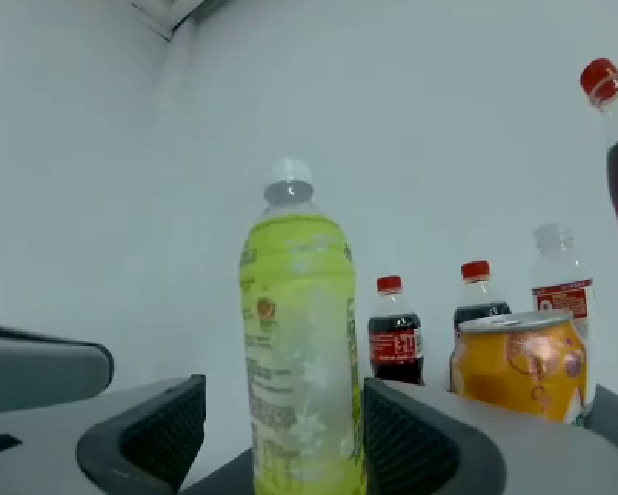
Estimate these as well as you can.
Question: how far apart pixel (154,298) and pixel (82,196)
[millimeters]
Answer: 385 millimeters.

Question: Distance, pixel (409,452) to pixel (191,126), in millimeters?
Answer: 893 millimeters.

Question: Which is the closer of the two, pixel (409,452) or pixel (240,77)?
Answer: Pixel (409,452).

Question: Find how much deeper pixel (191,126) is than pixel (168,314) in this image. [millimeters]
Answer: 125 millimeters.

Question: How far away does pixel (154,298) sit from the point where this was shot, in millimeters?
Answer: 582 millimeters.

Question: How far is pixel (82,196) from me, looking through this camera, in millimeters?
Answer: 485 millimeters.

